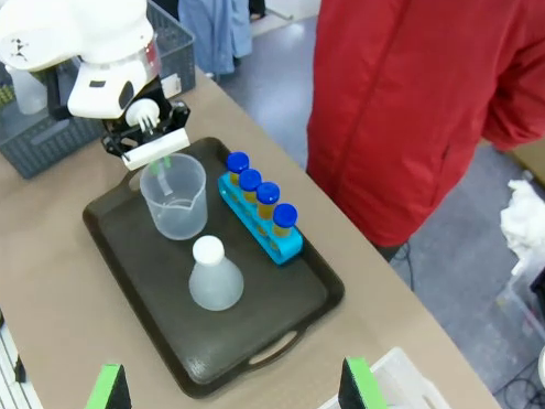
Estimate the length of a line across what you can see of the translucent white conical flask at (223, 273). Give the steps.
Physical size ≈ 7.2 cm
Edges: (192, 273), (241, 273)
Apparent size = 241 - 192 = 49 px
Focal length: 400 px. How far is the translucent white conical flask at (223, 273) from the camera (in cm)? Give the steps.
Depth = focal length × physical size / apparent size = 400 × 7.2 / 49 = 58.8 cm
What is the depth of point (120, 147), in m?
0.450
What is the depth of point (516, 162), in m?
1.780
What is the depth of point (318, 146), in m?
0.784
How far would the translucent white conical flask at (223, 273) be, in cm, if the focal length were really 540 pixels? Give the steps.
Depth = focal length × physical size / apparent size = 540 × 7.2 / 49 = 79.3 cm
